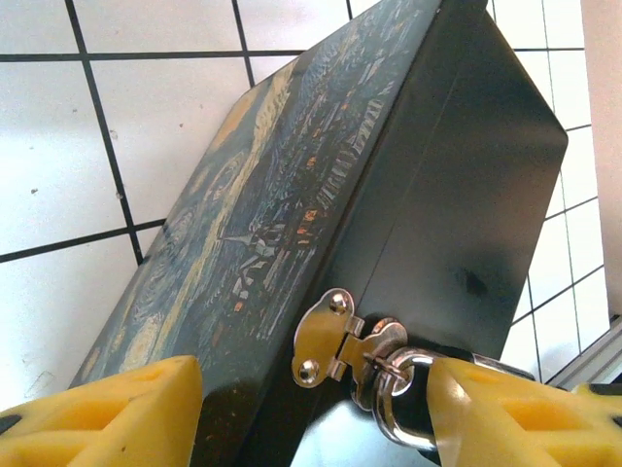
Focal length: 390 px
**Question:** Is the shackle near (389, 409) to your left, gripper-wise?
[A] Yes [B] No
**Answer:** B

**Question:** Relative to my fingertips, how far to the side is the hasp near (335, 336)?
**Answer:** Right by 0.5 centimetres.

